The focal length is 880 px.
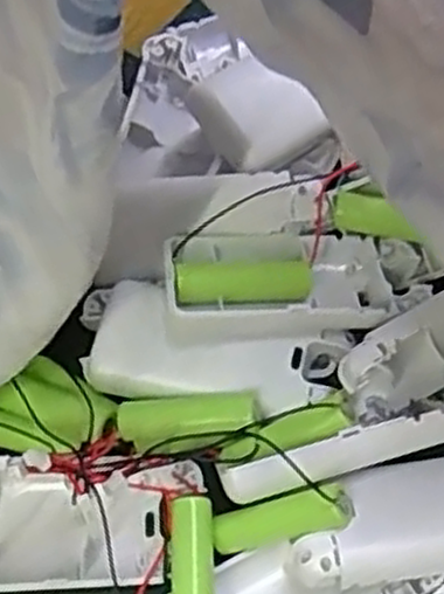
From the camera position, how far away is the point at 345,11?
19.4 centimetres

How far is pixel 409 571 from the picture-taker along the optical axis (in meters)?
0.28

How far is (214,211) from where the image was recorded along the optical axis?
33.6 cm

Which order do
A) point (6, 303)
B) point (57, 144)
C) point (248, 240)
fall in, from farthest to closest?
1. point (248, 240)
2. point (6, 303)
3. point (57, 144)

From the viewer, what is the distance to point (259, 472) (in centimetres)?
28.2

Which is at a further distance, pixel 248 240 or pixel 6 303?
pixel 248 240

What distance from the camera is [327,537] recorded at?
0.928 feet

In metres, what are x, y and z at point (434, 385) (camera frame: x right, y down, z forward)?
(0.078, 0.033, 0.320)

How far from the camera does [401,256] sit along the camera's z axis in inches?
13.29

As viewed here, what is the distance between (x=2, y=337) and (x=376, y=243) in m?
0.15

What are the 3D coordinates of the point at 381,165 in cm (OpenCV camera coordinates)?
(4.7, -3.8, 25.9)

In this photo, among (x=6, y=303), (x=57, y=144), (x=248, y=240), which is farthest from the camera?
(x=248, y=240)

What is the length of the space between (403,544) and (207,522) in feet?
0.22

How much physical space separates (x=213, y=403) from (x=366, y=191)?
0.338 ft

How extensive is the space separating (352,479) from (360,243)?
0.308 feet

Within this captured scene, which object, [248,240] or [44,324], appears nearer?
[44,324]

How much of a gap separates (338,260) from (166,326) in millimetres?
73

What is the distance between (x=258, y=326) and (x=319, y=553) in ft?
0.28

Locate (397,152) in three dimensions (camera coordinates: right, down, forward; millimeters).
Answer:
(50, -41, 252)

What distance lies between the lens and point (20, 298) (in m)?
0.26

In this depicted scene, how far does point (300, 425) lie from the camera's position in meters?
0.29

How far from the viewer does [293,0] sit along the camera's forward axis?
20.2cm

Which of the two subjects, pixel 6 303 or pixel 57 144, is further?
pixel 6 303
